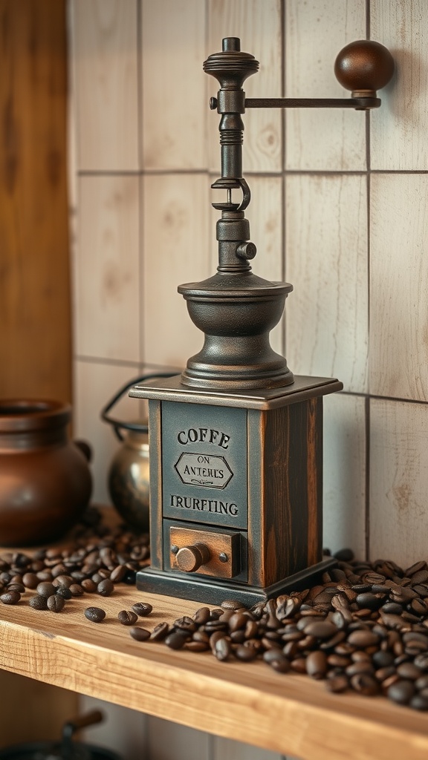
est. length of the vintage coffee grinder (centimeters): 28
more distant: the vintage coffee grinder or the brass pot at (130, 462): brass pot
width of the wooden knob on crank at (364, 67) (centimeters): 3
